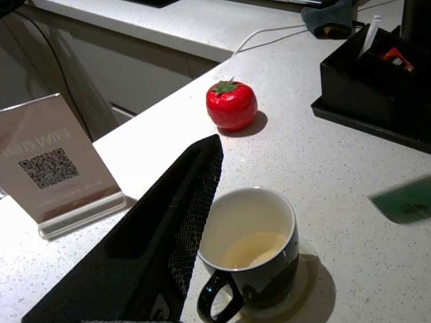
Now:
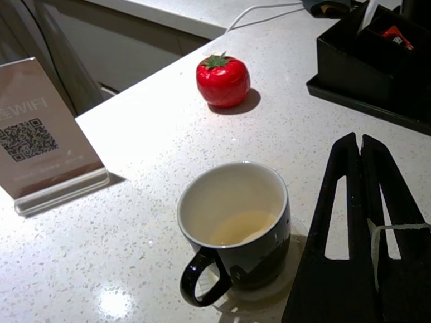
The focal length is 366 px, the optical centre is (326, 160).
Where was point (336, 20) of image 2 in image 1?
[338, 42]
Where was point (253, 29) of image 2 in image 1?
[259, 51]
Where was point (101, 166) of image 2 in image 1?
[118, 190]
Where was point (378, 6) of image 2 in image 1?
[379, 30]
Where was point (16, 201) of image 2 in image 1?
[40, 225]
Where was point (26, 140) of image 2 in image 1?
[50, 168]
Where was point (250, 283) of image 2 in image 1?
[261, 302]
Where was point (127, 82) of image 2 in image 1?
[139, 105]
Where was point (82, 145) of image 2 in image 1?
[100, 170]
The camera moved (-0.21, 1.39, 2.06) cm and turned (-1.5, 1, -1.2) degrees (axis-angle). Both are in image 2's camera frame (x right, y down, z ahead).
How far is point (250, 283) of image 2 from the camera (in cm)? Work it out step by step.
Match in image 1: (261, 302)
Lens distortion: small
Without the rotation = (261, 302) rotated by (1.5, -1, 1.2) degrees = (252, 290)
Disparity in y = 290 − 283 = 7 px, too small to triangulate
Depth by eye ≈ 33.2 cm
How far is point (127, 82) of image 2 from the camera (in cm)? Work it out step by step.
Match in image 1: (139, 105)
Lens distortion: small
Without the rotation = (139, 105) rotated by (1.5, -1, 1.2) degrees = (131, 91)
Disparity in y = 91 − 82 = 9 px, too small to triangulate
Depth by eye ≈ 116.5 cm
